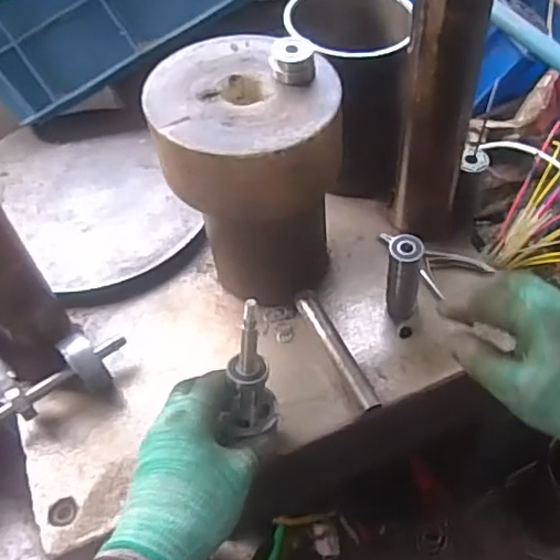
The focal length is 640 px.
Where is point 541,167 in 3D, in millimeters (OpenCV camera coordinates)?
(319, -138, 733)

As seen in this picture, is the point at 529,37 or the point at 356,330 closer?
the point at 356,330

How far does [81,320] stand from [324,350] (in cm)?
22.9

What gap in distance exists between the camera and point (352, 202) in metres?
0.72

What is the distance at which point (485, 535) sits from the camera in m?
0.89

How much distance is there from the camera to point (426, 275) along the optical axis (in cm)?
62.8

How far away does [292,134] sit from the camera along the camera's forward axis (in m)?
0.47

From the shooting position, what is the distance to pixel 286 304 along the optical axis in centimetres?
63.5

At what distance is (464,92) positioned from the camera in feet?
1.78

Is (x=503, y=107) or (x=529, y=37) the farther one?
(x=503, y=107)

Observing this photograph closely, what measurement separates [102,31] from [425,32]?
378mm

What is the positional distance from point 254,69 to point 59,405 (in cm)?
33.2

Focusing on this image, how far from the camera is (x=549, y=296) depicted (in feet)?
1.32

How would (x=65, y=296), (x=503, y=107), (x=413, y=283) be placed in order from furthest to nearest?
(x=503, y=107)
(x=65, y=296)
(x=413, y=283)

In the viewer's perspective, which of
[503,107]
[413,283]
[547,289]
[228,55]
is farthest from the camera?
[503,107]

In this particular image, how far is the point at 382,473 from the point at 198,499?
0.55 meters

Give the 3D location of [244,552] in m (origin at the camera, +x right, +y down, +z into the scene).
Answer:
(-0.042, 0.379, 0.920)

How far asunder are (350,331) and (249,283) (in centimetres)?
10.8

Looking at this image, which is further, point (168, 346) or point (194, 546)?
point (168, 346)

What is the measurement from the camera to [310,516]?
2.945 ft

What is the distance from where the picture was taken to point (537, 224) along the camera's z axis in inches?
28.43

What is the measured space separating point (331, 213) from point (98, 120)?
0.950 feet

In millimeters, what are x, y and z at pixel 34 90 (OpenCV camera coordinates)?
(-253, -204, 746)
